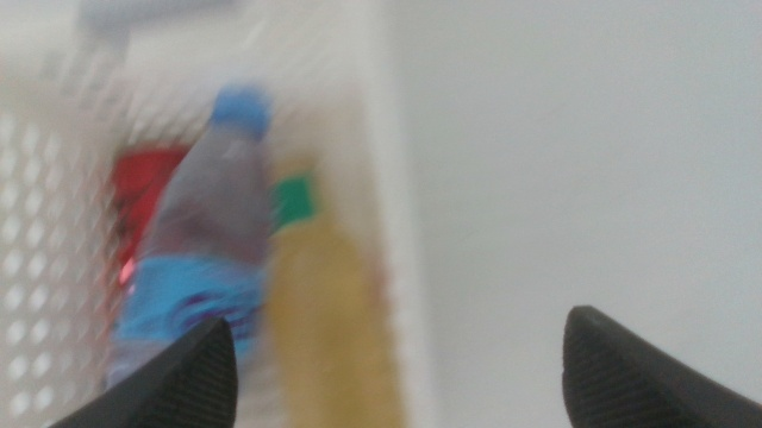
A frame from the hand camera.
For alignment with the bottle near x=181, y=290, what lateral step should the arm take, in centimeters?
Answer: 10.0 cm to the left
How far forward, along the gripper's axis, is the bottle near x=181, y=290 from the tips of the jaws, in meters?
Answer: 0.130 m
